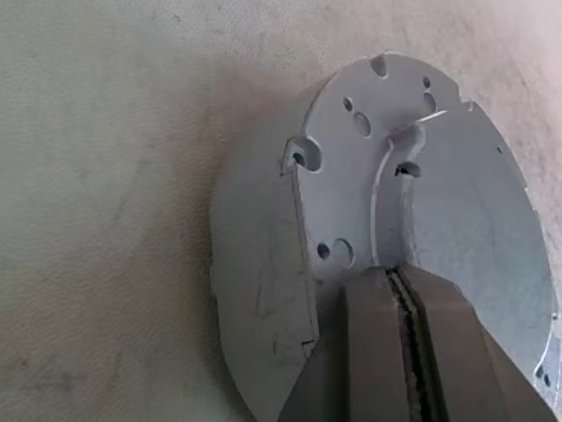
In this image, the depth of the surface at (x=205, y=220) is roughly 4.9 in.
Along the camera's viewing axis, the surface at (x=152, y=2) is 5.2 in out.
The distance of the surface at (x=111, y=308) from the surface at (x=152, y=2) is about 2.7 in.
The depth of the surface at (x=407, y=18) is 8.6 in.
The camera is separated from the surface at (x=35, y=360) by 3.7 in.
Straight-line distance, the surface at (x=407, y=18) to the surface at (x=97, y=132): 5.6 in.
The surface at (x=221, y=416) sits 4.4 in from the camera.
